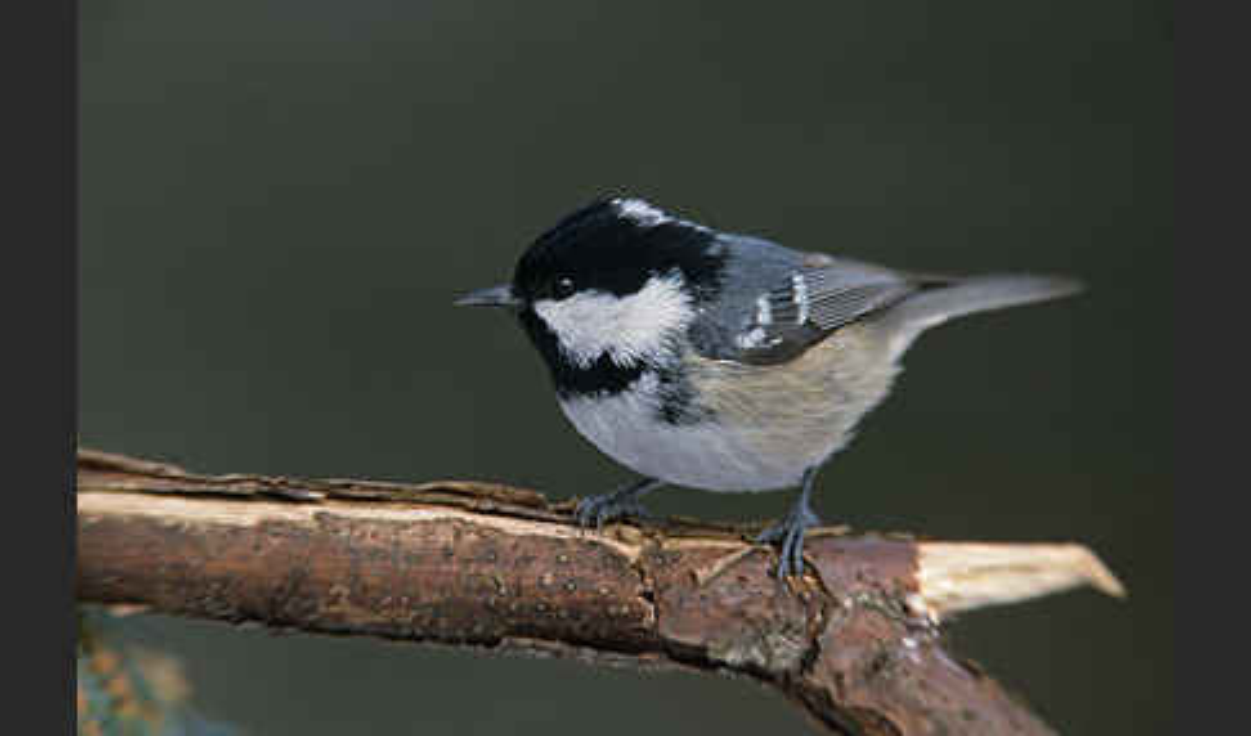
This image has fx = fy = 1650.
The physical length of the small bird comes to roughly ten centimetres.
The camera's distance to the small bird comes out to twenty-eight centimetres.
